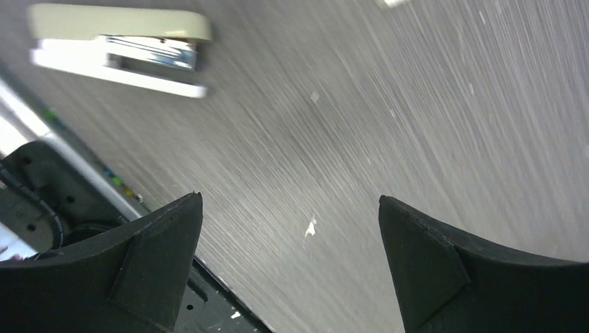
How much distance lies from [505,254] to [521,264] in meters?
0.017

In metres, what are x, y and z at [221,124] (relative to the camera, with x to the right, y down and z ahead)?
(-0.058, -0.035, 0.241)

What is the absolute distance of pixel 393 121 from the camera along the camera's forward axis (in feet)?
0.851

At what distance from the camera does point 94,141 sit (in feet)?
0.762

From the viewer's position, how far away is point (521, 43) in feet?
0.827

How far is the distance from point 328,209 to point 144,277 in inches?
7.93

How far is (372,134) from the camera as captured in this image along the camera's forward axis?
26.1 cm

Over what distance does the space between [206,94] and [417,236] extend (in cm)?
18.9

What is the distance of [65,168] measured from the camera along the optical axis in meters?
0.232

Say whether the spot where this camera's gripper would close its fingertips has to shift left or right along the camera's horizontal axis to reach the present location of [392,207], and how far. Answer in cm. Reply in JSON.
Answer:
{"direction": "right", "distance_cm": 4.5}

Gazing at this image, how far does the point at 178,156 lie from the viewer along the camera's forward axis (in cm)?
24.5

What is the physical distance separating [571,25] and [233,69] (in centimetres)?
28.7

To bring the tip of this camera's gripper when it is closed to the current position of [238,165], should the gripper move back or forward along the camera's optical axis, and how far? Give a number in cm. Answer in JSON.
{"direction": "forward", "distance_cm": 10.5}

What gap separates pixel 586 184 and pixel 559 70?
0.132 metres

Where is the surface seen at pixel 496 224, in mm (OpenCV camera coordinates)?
(212, 58, 310)

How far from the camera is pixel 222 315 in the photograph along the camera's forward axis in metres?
0.300

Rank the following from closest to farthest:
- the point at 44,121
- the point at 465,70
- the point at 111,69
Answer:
the point at 111,69
the point at 44,121
the point at 465,70

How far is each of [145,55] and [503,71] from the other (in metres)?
0.287

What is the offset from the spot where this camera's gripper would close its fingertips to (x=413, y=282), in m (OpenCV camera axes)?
(0.045, 0.023, -0.042)

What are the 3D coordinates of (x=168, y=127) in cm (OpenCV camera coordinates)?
(-10.0, -3.2, 23.7)

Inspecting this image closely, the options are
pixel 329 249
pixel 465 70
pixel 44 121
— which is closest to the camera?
pixel 44 121

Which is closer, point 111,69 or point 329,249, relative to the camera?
point 111,69

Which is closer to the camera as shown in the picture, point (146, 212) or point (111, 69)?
point (111, 69)

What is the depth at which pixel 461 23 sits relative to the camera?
240 mm

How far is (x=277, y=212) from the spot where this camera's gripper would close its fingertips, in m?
0.126

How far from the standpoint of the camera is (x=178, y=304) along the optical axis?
121mm

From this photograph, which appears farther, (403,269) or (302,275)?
(302,275)
